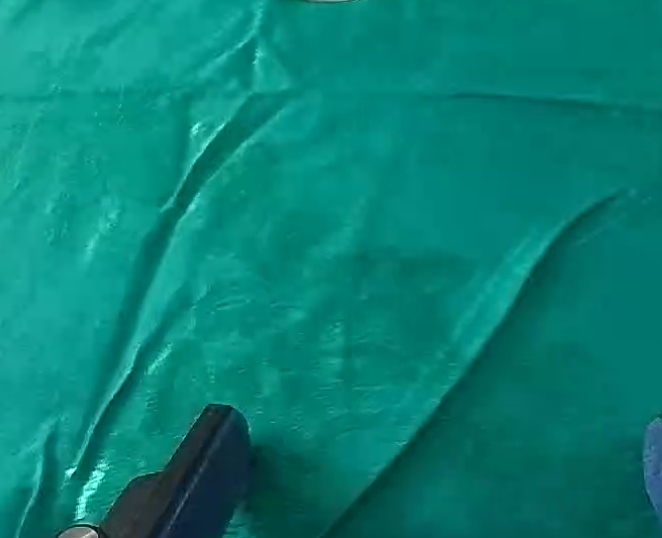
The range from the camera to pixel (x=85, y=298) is 6.1 inches.
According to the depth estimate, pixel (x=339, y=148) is 6.9 inches from the camera.
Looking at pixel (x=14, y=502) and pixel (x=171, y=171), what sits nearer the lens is pixel (x=14, y=502).
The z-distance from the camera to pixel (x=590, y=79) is 7.4 inches.
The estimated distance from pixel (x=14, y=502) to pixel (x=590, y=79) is 8.1 inches.
